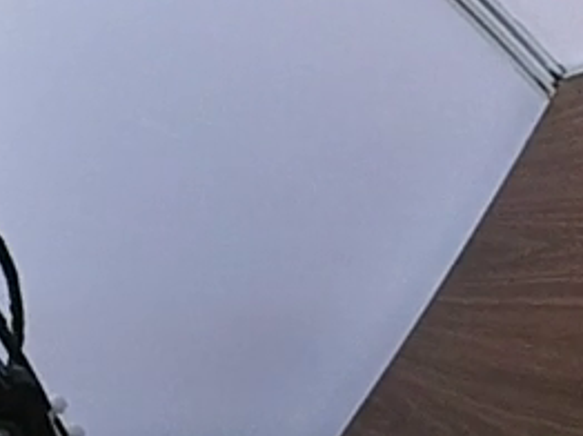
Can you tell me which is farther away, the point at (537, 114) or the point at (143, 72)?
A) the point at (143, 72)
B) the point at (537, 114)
B)
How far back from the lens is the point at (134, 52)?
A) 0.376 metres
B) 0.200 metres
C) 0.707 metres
C)
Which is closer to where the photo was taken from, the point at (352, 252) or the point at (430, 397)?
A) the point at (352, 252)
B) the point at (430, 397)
B)
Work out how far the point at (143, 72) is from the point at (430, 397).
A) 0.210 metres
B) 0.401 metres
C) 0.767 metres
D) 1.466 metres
B)
